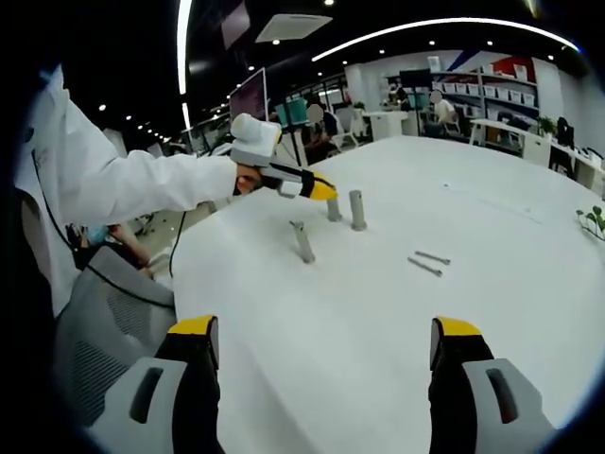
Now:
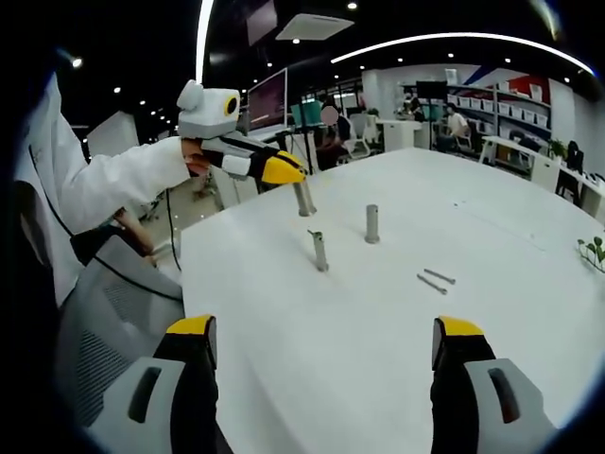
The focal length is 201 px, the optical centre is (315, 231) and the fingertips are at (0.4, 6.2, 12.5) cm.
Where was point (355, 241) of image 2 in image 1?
[342, 230]
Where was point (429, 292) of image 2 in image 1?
[421, 275]
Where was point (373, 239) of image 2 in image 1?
[360, 226]
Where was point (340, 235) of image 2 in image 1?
[326, 226]
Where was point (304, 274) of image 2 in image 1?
[292, 267]
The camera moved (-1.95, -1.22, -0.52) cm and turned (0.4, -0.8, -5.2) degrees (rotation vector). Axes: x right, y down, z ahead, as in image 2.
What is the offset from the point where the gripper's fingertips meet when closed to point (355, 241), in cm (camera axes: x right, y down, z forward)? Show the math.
In image 1: (342, 230)
Lens distortion: too large to triangulate
Estimated depth ~ 34.7 cm
Right of the camera ~ 7.1 cm
Down from the camera ~ 1.8 cm
From the fingertips = (right, down, depth) - fingertips = (7.1, 1.8, 34.7) - (0.4, 6.2, 12.5) = (6.7, -4.4, 22.2) cm
Would the fingertips close on that exact spot? no
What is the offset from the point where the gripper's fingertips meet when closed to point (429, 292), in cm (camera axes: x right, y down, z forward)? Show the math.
In image 1: (421, 275)
Lens distortion: too large to triangulate
Estimated depth ~ 22.7 cm
Right of the camera ~ 15.1 cm
Down from the camera ~ 8.1 cm
From the fingertips = (right, down, depth) - fingertips = (15.1, 8.1, 22.7) - (0.4, 6.2, 12.5) = (14.7, 1.9, 10.2) cm
Would the fingertips close on that exact spot? no
